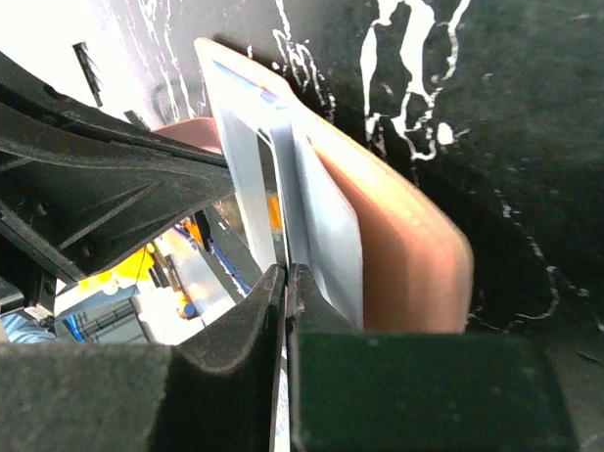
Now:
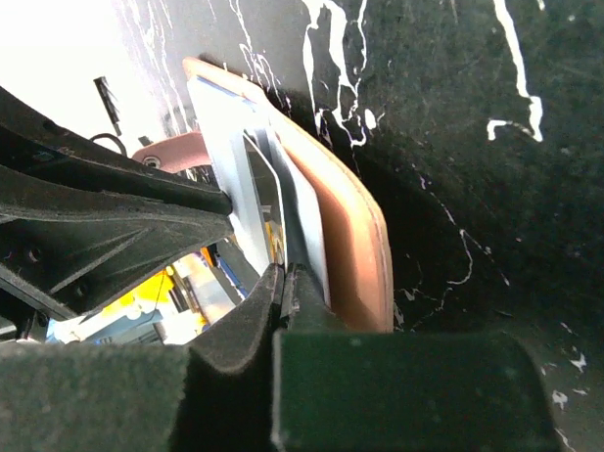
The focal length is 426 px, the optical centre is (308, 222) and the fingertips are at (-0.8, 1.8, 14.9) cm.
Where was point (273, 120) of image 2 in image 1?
[303, 121]
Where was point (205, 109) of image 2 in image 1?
[219, 98]
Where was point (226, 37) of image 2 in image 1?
[256, 20]
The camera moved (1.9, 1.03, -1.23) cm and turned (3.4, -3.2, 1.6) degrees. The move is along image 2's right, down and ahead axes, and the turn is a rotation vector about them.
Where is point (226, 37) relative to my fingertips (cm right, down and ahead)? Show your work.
Same point in image 1: (256, 20)
Lens distortion: small
With the camera's turn undone = (256, 20) rotated by (-3.4, 3.2, -1.6) degrees = (276, 52)
Parallax in x = 276 - 226 = 50 px
Pixels from centre = 276 - 308 = -32 px
Depth = (focal length * move right - pixels from centre * move ahead) / parallax = (426 * 1.9 - (-32) * (-1.23)) / 50 = (809.4 - 39.36) / 50 = 770.04 / 50 = 15.4 cm
Right of the camera = (x - centre x) * depth / focal length = (226 - 308) * 15.4 / 426 = -3.0 cm
Down from the camera = (y - centre y) * depth / focal length = (37 - 222) * 15.4 / 426 = -6.7 cm
From the fingertips = (right, down, depth) - fingertips = (-3.0, -6.7, 15.4) - (-0.8, 1.8, 14.9) = (-2.2, -8.5, 0.5) cm
Between the fingers? no
